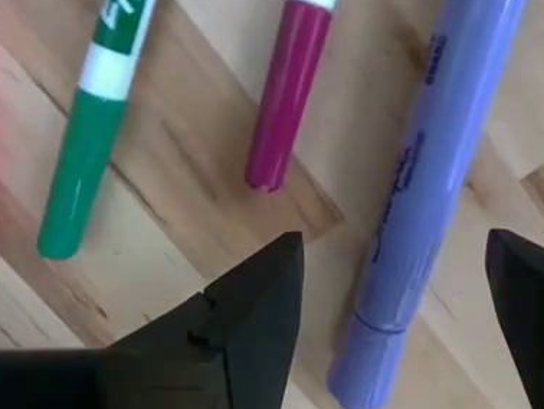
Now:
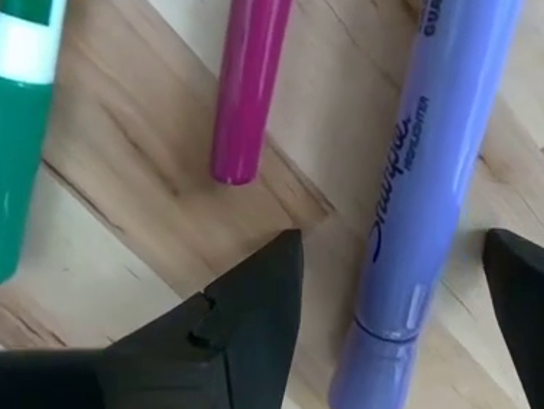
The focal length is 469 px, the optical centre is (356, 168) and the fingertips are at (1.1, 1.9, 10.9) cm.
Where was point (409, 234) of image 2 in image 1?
[405, 240]
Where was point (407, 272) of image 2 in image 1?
[401, 272]
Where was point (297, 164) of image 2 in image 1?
[316, 179]
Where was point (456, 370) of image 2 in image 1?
[435, 364]
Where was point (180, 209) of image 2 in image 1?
[216, 210]
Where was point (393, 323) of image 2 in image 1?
[386, 316]
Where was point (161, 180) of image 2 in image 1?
[203, 186]
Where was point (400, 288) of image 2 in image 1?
[394, 286]
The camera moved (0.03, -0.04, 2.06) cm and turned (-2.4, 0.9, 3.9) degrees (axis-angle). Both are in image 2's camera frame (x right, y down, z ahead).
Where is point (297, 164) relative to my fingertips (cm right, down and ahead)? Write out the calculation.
In image 1: (316, 179)
Lens distortion: small
Without the rotation = (316, 179) rotated by (2.4, -0.9, -3.9) degrees = (309, 162)
Disparity in x = 309 - 297 = 12 px
Pixels from centre = 309 - 356 = -47 px
Depth = (focal length * move right - pixels from centre * move ahead) / disparity = (469 * 0.03 - (-47) * 2.06) / 12 = (14.07 - (-96.82)) / 12 = 110.89 / 12 = 9.2 cm
Right of the camera = (x - centre x) * depth / focal length = (297 - 356) * 9.2 / 469 = -1.2 cm
Down from the camera = (y - centre y) * depth / focal length = (164 - 168) * 9.2 / 469 = -0.1 cm
From the fingertips = (right, down, depth) - fingertips = (-1.2, -0.1, 9.2) - (1.1, 1.9, 10.9) = (-2.3, -2.0, -1.7) cm
Would the fingertips close on that exact spot? no
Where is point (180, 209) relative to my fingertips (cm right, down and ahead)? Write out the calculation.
In image 1: (216, 210)
Lens distortion: small
Without the rotation = (216, 210) rotated by (2.4, -0.9, -3.9) degrees = (211, 200)
Disparity in x = 211 - 180 = 31 px
Pixels from centre = 211 - 356 = -145 px
Depth = (focal length * move right - pixels from centre * move ahead) / disparity = (469 * 0.03 - (-145) * 2.06) / 31 = (14.07 - (-298.7)) / 31 = 312.77 / 31 = 10.1 cm
Right of the camera = (x - centre x) * depth / focal length = (180 - 356) * 10.1 / 469 = -3.8 cm
Down from the camera = (y - centre y) * depth / focal length = (209 - 168) * 10.1 / 469 = 0.9 cm
From the fingertips = (right, down, depth) - fingertips = (-3.8, 0.9, 10.1) - (1.1, 1.9, 10.9) = (-4.9, -1.0, -0.8) cm
Would the fingertips close on that exact spot? maybe
